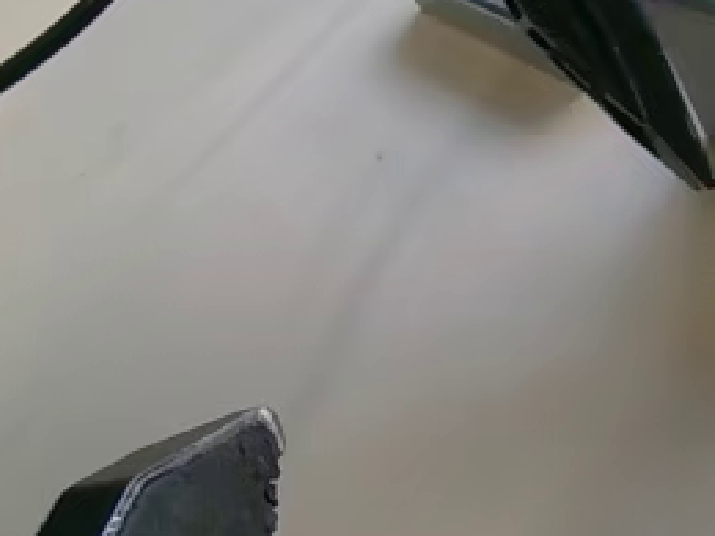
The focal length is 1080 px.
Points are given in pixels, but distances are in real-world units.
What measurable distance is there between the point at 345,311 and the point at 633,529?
0.102 meters

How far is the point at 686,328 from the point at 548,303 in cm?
3.4

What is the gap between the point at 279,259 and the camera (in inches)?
11.66

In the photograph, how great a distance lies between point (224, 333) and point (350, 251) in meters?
0.040

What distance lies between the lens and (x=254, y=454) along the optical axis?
0.345 feet

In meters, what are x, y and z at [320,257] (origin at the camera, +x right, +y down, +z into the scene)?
(-0.009, -0.002, 0.287)

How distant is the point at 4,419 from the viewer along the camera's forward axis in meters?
0.319

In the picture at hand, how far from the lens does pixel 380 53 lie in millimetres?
328

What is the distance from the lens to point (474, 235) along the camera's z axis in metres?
0.261

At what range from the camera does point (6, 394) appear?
325 mm

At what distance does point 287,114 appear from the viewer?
1.098 feet

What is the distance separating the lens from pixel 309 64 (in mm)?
344

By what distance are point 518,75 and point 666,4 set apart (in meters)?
0.085

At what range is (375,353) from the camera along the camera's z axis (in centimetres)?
25.5

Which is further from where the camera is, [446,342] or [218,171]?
[218,171]

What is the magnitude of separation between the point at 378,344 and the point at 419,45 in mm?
107

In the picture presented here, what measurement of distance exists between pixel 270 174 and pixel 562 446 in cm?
14.3

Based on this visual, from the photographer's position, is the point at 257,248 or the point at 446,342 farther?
the point at 257,248

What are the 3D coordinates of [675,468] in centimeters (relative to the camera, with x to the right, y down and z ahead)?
(5.9, 3.7, 19.3)

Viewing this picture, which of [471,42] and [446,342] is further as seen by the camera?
[471,42]

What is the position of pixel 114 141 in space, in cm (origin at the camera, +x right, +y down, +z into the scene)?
(-7.8, -4.1, 37.3)
